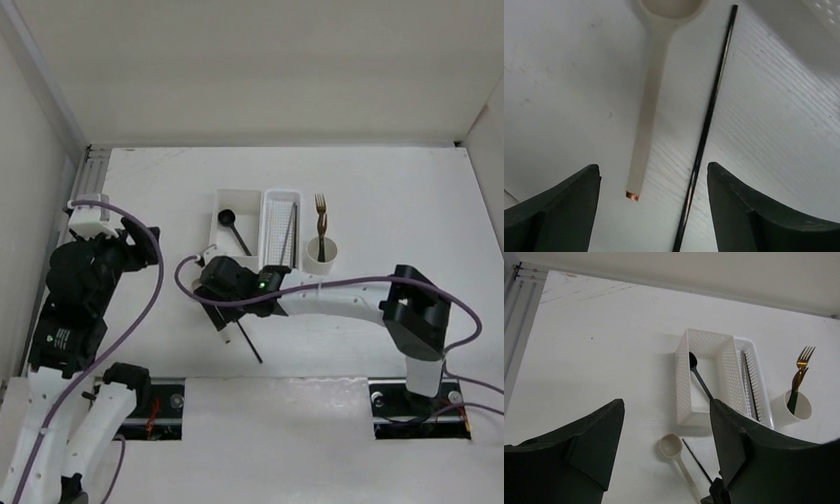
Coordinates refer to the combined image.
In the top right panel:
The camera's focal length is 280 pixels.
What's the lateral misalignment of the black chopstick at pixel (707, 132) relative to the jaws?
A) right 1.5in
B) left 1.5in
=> A) right 1.5in
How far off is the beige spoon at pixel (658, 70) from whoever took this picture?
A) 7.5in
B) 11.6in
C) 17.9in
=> A) 7.5in
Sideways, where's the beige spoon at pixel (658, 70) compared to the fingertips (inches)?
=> Right 0.1in
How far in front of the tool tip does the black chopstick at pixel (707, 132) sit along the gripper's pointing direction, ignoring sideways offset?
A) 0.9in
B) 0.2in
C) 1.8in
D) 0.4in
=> C) 1.8in
